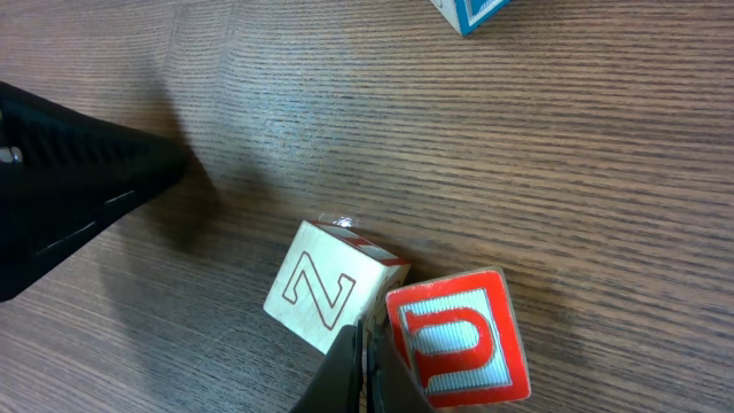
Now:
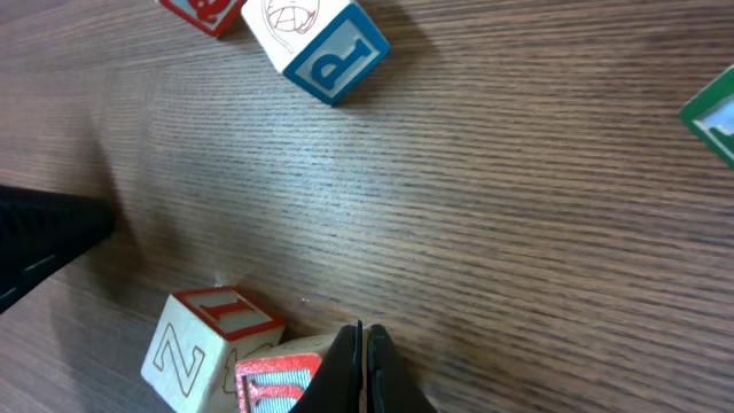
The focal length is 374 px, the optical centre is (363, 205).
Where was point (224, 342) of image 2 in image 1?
[382, 267]
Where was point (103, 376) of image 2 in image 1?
[169, 333]
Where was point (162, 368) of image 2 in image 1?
[295, 301]
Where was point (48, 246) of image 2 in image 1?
[132, 178]
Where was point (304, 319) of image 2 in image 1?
[433, 258]
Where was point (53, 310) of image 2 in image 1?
[102, 264]
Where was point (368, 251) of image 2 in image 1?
[512, 184]
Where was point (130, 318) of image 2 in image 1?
[203, 268]
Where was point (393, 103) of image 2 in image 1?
[540, 33]
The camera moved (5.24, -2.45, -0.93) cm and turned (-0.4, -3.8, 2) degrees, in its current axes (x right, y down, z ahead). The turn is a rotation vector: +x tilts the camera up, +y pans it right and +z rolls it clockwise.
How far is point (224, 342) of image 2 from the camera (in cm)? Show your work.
Match in image 1: (382, 267)
Lens distortion: small
Corrected for the turn = (382, 267) rotated by (0.4, 3.8, -2) degrees = (409, 264)
Shift in x = 409 − 224 = 185 px
Pixels from centre = 409 − 363 = 46 px
Depth = (focal length × move right − pixels from centre × move ahead) ÷ shift = (374 × 5.24 − 46 × (-0.93)) ÷ 185 = (1959.76 − (-42.78)) ÷ 185 = 2002.54 ÷ 185 = 10.8 cm
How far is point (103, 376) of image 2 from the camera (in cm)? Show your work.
Match in image 1: (169, 333)
Lens distortion: small
Corrected for the turn = (169, 333) rotated by (0.4, 3.8, -2) degrees = (204, 332)
Shift in x = 204 − 103 = 101 px
Pixels from centre = 204 − 363 = -159 px
Depth = (focal length × move right − pixels from centre × move ahead) ÷ shift = (374 × 5.24 − (-159) × (-0.93)) ÷ 101 = (1959.76 − 147.87) ÷ 101 = 1811.89 ÷ 101 = 17.9 cm
